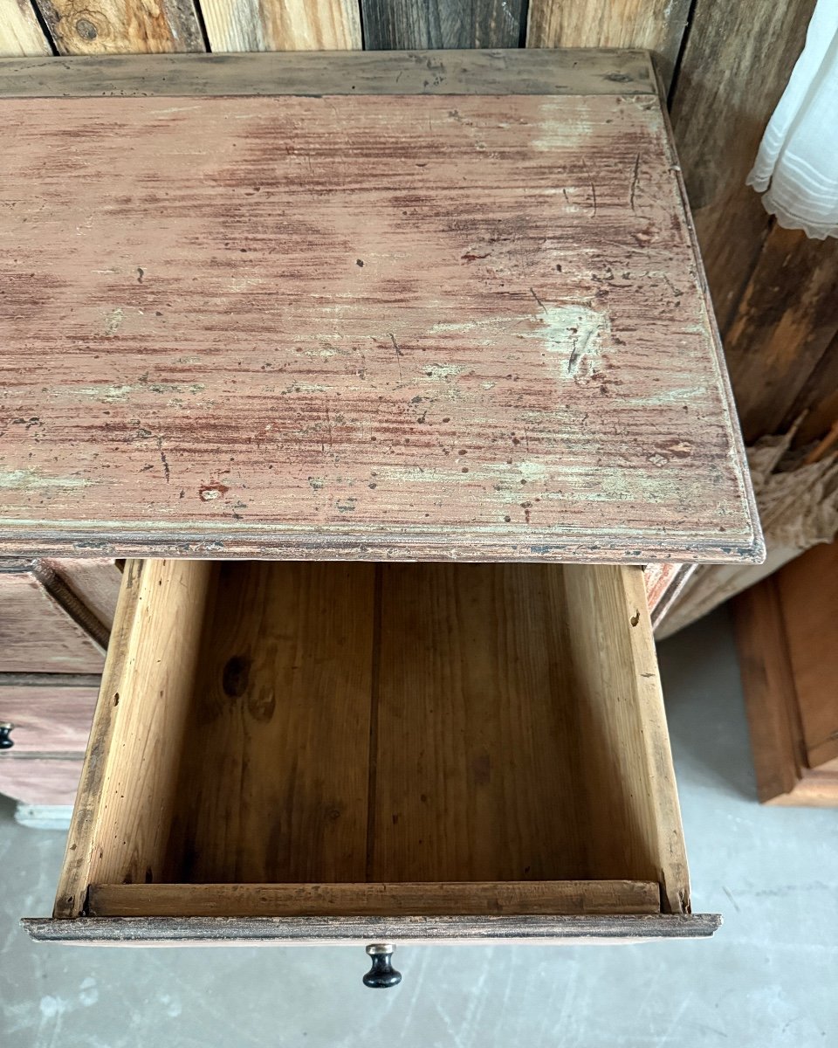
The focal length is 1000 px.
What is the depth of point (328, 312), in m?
0.581
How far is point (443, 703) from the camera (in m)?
0.745
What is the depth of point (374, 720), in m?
0.736
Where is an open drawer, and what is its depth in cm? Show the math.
Position in the image: (376, 759)
Edge pixels: (88, 764), (669, 754)
Size in pixels = sqrt((669 - 88)^2 + (764 - 754)^2) = 581 px
Real size: about 40.0 cm
Distance = focal length * real size / size in pixels = 1000 * 40.0 / 581 = 68.8 cm
